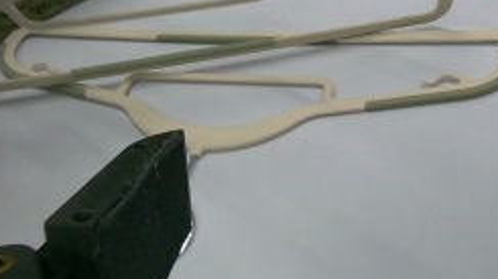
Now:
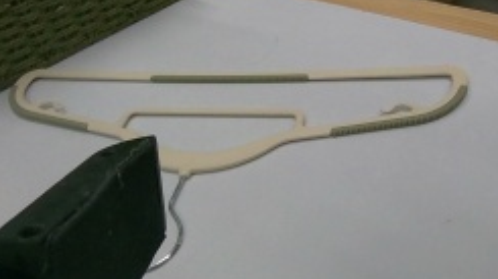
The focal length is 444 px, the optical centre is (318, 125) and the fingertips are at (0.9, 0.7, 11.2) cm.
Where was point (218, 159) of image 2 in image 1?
[234, 136]
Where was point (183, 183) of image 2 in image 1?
[195, 163]
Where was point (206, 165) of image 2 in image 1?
[221, 143]
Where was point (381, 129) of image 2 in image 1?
[423, 104]
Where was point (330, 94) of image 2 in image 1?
[363, 61]
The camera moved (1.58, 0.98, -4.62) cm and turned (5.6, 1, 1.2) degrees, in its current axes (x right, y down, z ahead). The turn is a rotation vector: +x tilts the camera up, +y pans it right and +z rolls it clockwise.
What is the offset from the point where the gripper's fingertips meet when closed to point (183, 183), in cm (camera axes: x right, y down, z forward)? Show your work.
Match in image 1: (195, 163)
Lens distortion: small
Without the rotation = (195, 163) rotated by (-5.6, -1, -1.2) degrees = (186, 210)
Shift in y = 210 - 183 = 27 px
Pixels from centre = 210 - 125 = 85 px
Depth = (focal length · move down - pixels from centre · move ahead) / shift = (444 · 0.98 - 85 · (-4.62)) / 27 = (435.12 - (-392.7)) / 27 = 827.82 / 27 = 30.7 cm
Right of the camera = (x - centre x) · depth / focal length = (183 - 318) · 30.7 / 444 = -9.3 cm
Down from the camera = (y - centre y) · depth / focal length = (183 - 125) · 30.7 / 444 = 4.0 cm
Offset = (right, down, depth) - fingertips = (-9.3, 4.0, 30.7) - (0.9, 0.7, 11.2) = (-10.2, 3.3, 19.5) cm
Is that point where the fingertips would close? no
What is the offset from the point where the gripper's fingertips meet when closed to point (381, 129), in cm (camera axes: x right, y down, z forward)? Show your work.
Match in image 1: (423, 104)
Lens distortion: small
Without the rotation = (423, 104) rotated by (-5.6, -1, -1.2) degrees = (415, 145)
Shift in x = 415 - 381 = 34 px
Pixels from centre = 415 - 318 = 97 px
Depth = (focal length · move right - pixels from centre · move ahead) / shift = (444 · 1.58 - 97 · (-4.62)) / 34 = (701.52 - (-448.14)) / 34 = 1149.66 / 34 = 33.8 cm
Right of the camera = (x - centre x) · depth / focal length = (381 - 318) · 33.8 / 444 = 4.8 cm
Down from the camera = (y - centre y) · depth / focal length = (129 - 125) · 33.8 / 444 = 0.3 cm
Offset = (right, down, depth) - fingertips = (4.8, 0.3, 33.8) - (0.9, 0.7, 11.2) = (3.9, -0.4, 22.6) cm
Is that point where the fingertips would close? no
